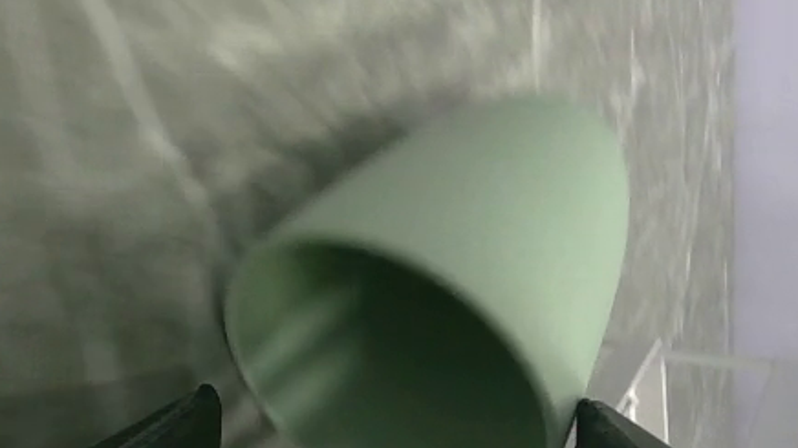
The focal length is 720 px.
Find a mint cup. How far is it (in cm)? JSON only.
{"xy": [416, 322], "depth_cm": 19.9}
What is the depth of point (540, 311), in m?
0.135
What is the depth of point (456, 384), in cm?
18.9
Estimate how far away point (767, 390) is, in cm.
22.9
